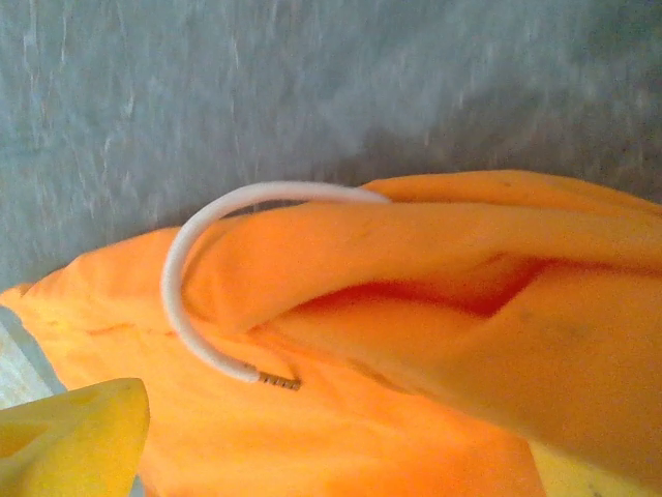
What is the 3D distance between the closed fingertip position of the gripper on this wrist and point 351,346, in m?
0.01

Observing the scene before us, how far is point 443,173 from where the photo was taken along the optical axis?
0.10 m

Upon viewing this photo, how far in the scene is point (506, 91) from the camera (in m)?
0.08

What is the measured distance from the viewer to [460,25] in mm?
81

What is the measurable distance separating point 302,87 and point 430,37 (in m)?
0.04

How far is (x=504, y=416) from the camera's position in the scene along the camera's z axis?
0.08 m

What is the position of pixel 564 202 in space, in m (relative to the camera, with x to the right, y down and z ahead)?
(0.044, -0.008, 0.077)

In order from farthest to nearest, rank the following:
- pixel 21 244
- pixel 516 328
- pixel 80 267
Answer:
pixel 21 244 → pixel 80 267 → pixel 516 328

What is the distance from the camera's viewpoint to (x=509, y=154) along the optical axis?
0.09 m

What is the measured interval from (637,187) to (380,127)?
0.183 feet

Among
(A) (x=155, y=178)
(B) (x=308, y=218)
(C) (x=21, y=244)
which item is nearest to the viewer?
(B) (x=308, y=218)

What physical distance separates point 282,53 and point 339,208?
0.147 ft

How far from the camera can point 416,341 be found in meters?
0.09

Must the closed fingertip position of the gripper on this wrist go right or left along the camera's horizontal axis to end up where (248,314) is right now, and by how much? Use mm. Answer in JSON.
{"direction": "left", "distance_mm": 26}

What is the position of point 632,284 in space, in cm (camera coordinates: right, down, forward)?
(5.2, 0.7, 7.1)

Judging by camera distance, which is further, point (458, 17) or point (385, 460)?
point (385, 460)

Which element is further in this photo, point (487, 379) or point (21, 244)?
point (21, 244)

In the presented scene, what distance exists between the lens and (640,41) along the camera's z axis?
6.7 cm

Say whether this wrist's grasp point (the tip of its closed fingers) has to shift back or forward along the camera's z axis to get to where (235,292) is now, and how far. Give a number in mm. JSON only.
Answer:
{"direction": "forward", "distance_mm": 33}

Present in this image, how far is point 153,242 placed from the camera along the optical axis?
0.18 meters

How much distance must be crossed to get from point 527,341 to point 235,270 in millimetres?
86

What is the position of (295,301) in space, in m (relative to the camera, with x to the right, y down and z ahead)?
(-0.011, 0.015, 0.109)

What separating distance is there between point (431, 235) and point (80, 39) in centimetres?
16.0

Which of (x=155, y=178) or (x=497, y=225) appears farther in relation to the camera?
(x=155, y=178)

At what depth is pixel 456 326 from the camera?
3.43 inches

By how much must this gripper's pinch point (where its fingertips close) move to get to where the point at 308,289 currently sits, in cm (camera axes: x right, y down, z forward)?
(-0.7, -2.4, 1.2)

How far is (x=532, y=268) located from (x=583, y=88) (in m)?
0.04
